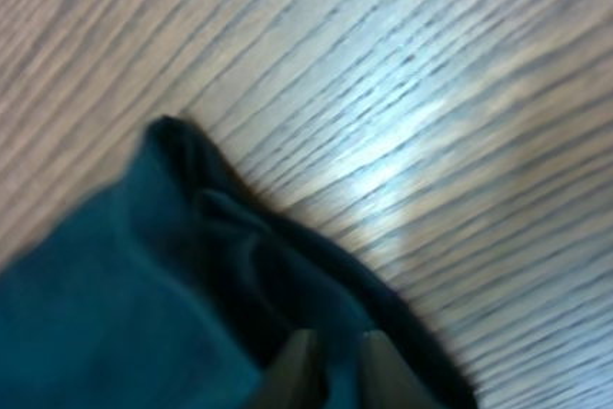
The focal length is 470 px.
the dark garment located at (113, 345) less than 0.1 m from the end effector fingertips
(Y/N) N
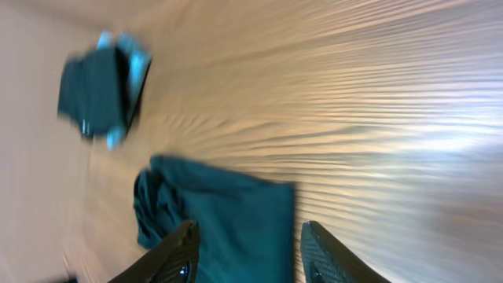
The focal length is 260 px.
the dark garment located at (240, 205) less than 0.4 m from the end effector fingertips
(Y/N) Y
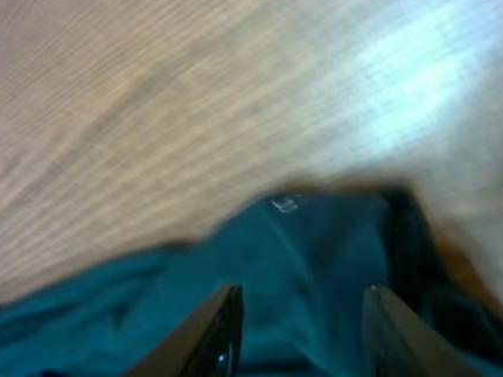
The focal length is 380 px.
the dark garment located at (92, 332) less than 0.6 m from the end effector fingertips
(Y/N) Y
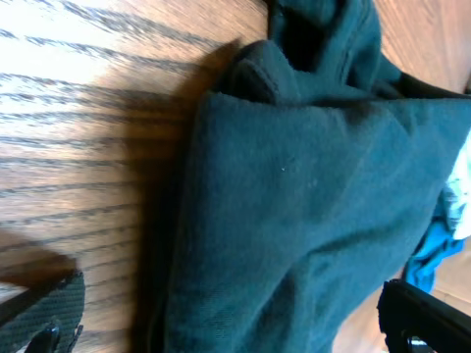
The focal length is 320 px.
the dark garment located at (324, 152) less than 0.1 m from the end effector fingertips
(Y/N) Y
